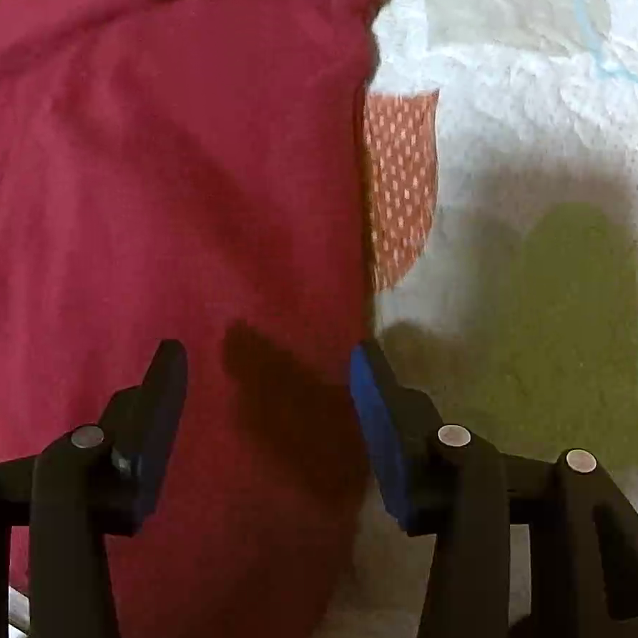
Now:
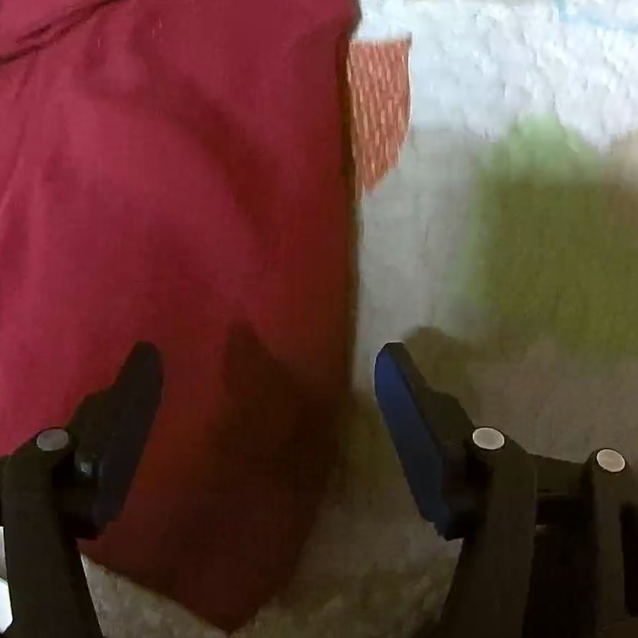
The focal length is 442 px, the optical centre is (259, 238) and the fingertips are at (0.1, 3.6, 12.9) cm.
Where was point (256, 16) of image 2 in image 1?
[260, 52]
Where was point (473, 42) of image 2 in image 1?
[507, 102]
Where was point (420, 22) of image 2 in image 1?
[447, 73]
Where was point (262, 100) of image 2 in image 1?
[268, 154]
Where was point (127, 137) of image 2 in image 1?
[118, 174]
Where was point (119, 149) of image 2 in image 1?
[109, 186]
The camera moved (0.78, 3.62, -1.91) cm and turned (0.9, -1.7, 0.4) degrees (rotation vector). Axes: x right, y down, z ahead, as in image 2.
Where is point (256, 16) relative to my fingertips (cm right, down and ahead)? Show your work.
In image 1: (260, 52)
Lens distortion: too large to triangulate
Estimated depth ≈ 22.0 cm
Right of the camera ≈ -0.2 cm
Down from the camera ≈ -12.2 cm
Offset = (right, down, depth) - fingertips = (-0.2, -12.2, 22.0) - (0.1, 3.6, 12.9) = (-0.3, -15.8, 9.1) cm
If I closed now, would that point be between the fingertips? no
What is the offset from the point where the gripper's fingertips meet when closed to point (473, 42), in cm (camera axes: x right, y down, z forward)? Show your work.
In image 1: (507, 102)
Lens distortion: too large to triangulate
Estimated depth ≈ 17.5 cm
Right of the camera ≈ 10.0 cm
Down from the camera ≈ -9.2 cm
Offset = (right, down, depth) - fingertips = (10.0, -9.2, 17.5) - (0.1, 3.6, 12.9) = (9.9, -12.8, 4.6) cm
If I closed now, would that point be between the fingertips? no
